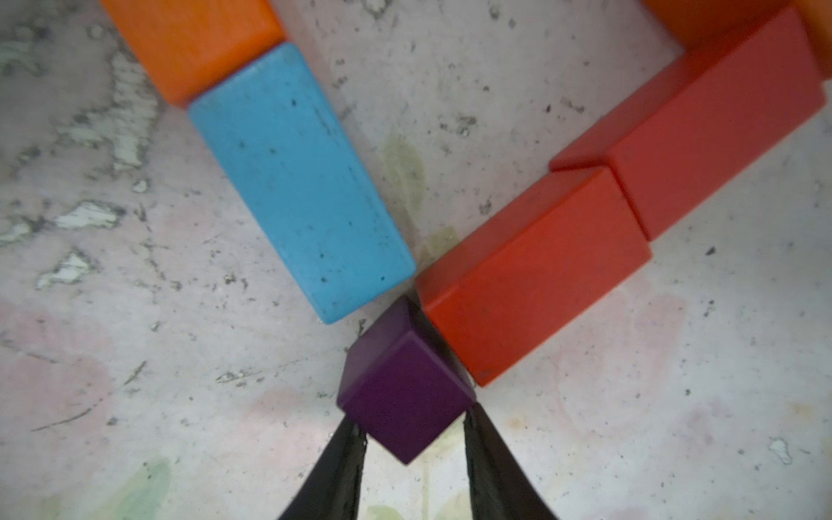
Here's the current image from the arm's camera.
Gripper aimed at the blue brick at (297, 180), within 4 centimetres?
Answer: no
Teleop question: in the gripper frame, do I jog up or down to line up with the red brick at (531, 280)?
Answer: It's up.
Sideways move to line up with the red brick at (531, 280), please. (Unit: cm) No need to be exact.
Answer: From here, 3 centimetres to the right.
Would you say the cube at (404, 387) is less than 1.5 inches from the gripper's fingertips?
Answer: yes
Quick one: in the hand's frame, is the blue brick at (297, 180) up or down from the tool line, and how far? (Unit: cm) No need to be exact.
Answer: It's 7 centimetres up in the gripper's frame.
